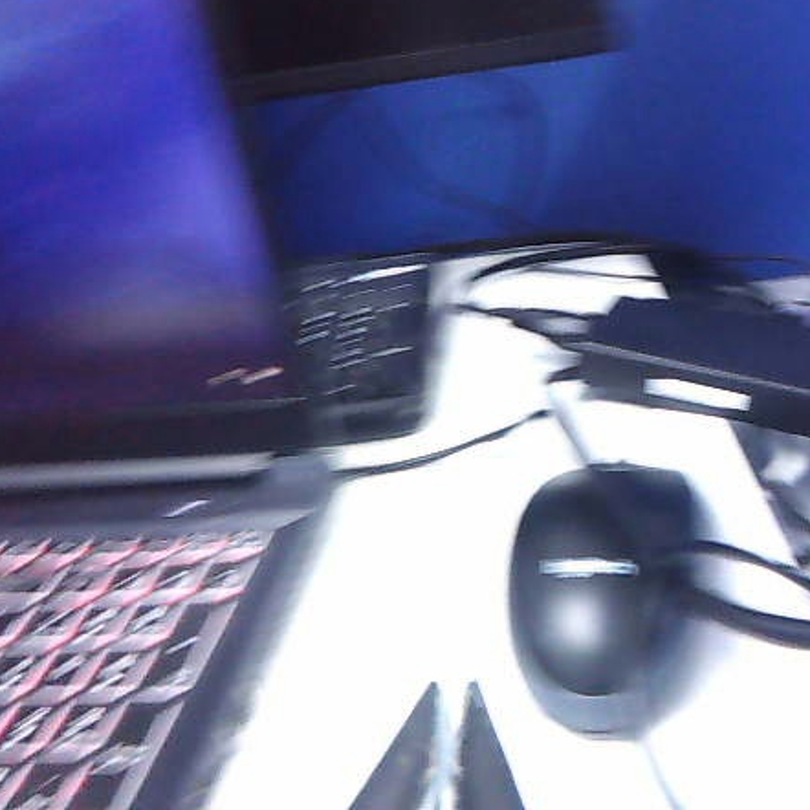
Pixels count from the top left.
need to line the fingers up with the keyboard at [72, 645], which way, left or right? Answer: left
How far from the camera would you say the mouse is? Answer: 0.22 m
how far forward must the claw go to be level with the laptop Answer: 0.18 m
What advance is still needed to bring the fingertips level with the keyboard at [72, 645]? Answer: 0.10 m
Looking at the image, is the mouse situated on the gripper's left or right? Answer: right
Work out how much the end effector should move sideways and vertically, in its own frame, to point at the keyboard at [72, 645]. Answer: 0.13 m left; 0.12 m down
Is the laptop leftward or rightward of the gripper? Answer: left
